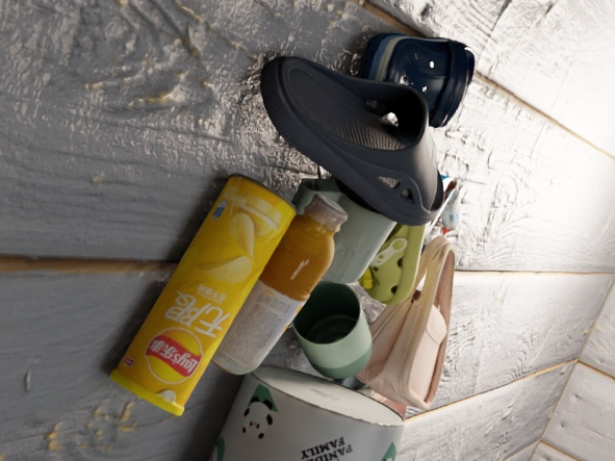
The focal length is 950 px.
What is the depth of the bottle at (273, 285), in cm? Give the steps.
Edges: (336, 202), (232, 374)
Actual size across the view ≈ 19.1 cm
Apparent size = √((336 − 232)² + (374 − 202)²) = 201 px
Depth = focal length × actual size / apparent size = 950 × 19.1 / 201 = 90.3 cm
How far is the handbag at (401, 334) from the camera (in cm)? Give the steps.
Edges: (443, 236), (398, 411)
Actual size across the view ≈ 24.8 cm
Apparent size = √((443 − 398)² + (411 − 236)²) = 181 px
Depth = focal length × actual size / apparent size = 950 × 24.8 / 181 = 130.2 cm
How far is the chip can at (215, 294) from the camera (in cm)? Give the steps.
Edges: (270, 189), (142, 400)
Actual size across the view ≈ 21.9 cm
Apparent size = √((270 − 142)² + (400 − 189)²) = 247 px
Depth = focal length × actual size / apparent size = 950 × 21.9 / 247 = 84.2 cm
